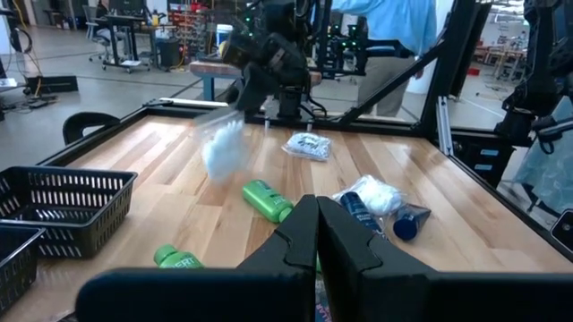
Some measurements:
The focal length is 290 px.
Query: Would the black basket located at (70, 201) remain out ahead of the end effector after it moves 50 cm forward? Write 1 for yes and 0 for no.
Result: 0
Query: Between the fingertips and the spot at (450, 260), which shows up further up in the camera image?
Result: The fingertips.
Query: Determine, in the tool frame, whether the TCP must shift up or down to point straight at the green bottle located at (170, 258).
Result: Down.
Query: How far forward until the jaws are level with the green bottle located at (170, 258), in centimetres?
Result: 13.7 cm.
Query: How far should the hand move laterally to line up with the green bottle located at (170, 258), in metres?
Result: 0.126 m to the left.
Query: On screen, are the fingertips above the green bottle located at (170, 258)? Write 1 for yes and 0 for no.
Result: 1.
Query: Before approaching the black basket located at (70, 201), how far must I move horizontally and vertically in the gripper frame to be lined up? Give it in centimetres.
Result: 29.2 cm to the left and 11.7 cm down.
